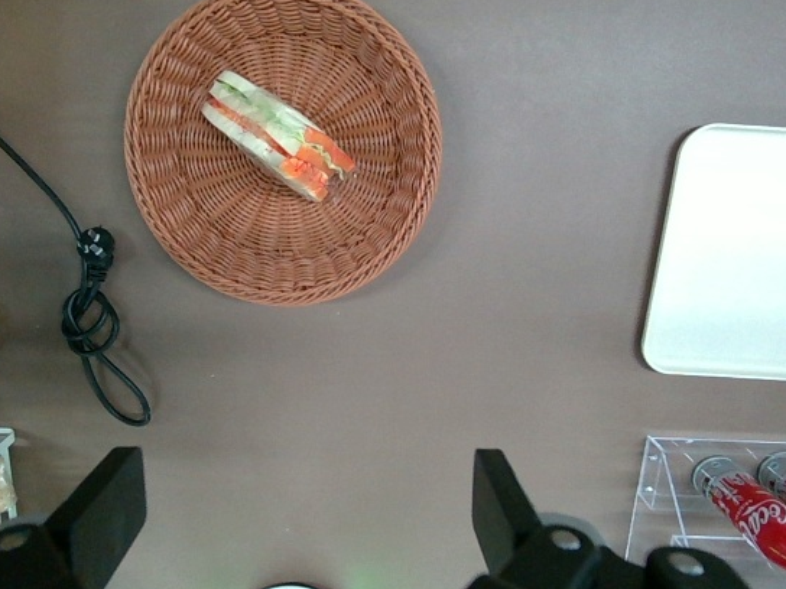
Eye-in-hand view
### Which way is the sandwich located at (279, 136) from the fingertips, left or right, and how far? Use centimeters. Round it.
5 centimeters left

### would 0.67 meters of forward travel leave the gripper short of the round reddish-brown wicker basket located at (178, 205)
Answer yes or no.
no

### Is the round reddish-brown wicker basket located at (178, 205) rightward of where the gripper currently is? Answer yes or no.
no

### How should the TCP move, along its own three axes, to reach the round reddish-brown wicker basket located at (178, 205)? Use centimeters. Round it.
16 centimeters left, 6 centimeters up and 41 centimeters forward

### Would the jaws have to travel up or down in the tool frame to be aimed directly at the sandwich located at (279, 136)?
up

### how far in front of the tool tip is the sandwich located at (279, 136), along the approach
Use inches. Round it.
approx. 12 inches

